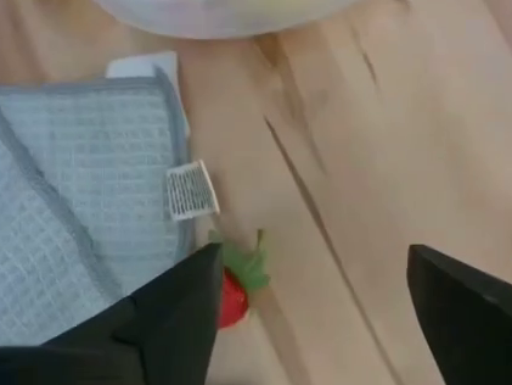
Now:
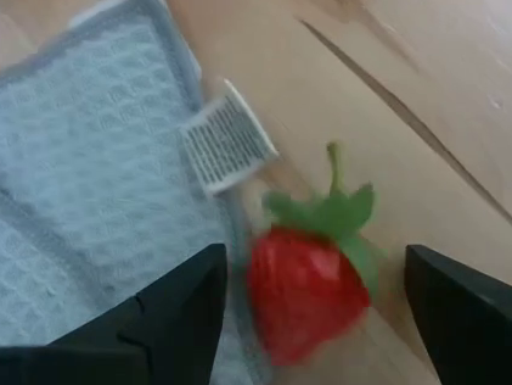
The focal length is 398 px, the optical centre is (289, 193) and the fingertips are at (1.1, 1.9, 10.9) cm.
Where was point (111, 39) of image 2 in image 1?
[133, 98]
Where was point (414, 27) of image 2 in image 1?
[331, 145]
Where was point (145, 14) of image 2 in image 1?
[161, 90]
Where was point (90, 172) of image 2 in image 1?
[100, 178]
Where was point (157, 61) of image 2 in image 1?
[161, 122]
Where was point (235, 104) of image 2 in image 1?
[202, 173]
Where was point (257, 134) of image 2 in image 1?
[211, 194]
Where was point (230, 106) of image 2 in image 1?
[199, 172]
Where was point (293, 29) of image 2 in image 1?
[256, 122]
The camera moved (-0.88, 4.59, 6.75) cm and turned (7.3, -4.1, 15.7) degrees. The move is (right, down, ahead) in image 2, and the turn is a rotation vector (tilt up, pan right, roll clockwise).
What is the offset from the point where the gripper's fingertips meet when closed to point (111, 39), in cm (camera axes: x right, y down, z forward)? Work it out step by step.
Match in image 1: (133, 98)
Lens distortion: small
With the camera's turn undone = (133, 98) rotated by (-7.3, 4.1, -15.7) degrees = (155, 191)
Parallax in y = 191 − 39 = 152 px
Pixels from centre = 191 − 193 = -2 px
Depth = (focal length × move down − pixels from centre × move ahead) ÷ parallax = (398 × 4.59 − (-2) × 6.75) ÷ 152 = (1826.82 − (-13.5)) ÷ 152 = 1840.32 ÷ 152 = 12.1 cm
Right of the camera = (x − centre x) × depth ÷ focal length = (111 − 289) × 12.1 ÷ 398 = -5.4 cm
Down from the camera = (y − centre y) × depth ÷ focal length = (39 − 193) × 12.1 ÷ 398 = -4.7 cm
Offset = (right, down, depth) − fingertips = (-5.4, -4.7, 12.1) − (1.1, 1.9, 10.9) = (-6.5, -6.6, 1.2) cm
Between the fingers? no
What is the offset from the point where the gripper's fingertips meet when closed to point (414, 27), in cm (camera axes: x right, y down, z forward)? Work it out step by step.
Match in image 1: (331, 145)
Lens distortion: small
With the camera's turn undone = (331, 145) rotated by (-7.3, 4.1, -15.7) degrees = (352, 182)
Parallax in y = 182 − 27 = 155 px
Pixels from centre = 182 − 193 = -11 px
Depth = (focal length × move down − pixels from centre × move ahead) ÷ parallax = (398 × 4.59 − (-11) × 6.75) ÷ 155 = (1826.82 − (-74.25)) ÷ 155 = 1901.07 ÷ 155 = 12.3 cm
Right of the camera = (x − centre x) × depth ÷ focal length = (414 − 289) × 12.3 ÷ 398 = 3.9 cm
Down from the camera = (y − centre y) × depth ÷ focal length = (27 − 193) × 12.3 ÷ 398 = -5.1 cm
Offset = (right, down, depth) − fingertips = (3.9, -5.1, 12.3) − (1.1, 1.9, 10.9) = (2.8, -7.0, 1.4) cm
Between the fingers? no
